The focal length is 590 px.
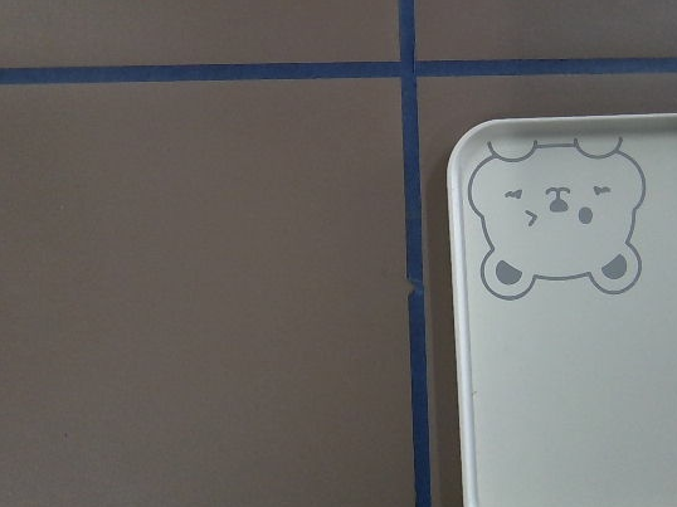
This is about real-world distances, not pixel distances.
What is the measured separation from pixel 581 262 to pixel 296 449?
8.35 inches

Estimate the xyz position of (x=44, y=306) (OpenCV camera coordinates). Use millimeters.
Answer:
(-177, 32, 361)

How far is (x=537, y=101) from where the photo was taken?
0.363 m

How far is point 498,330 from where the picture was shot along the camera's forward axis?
1.184 ft

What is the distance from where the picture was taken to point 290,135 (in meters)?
0.362

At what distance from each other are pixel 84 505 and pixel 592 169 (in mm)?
374

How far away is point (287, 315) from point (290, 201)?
7.0 centimetres

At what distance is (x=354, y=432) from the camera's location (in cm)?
36.2

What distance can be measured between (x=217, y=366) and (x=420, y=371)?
12.5 cm

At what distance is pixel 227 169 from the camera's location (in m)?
0.362

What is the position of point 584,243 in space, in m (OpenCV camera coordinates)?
(0.154, -0.006, 0.362)

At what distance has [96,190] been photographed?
1.185 ft

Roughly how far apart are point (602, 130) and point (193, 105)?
0.255m

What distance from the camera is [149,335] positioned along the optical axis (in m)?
0.361

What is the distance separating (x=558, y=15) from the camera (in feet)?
1.192

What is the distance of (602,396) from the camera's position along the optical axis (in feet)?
1.186

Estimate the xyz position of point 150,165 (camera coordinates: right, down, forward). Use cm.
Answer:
(-11.5, -5.4, 36.1)

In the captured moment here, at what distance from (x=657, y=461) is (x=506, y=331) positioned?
0.415ft
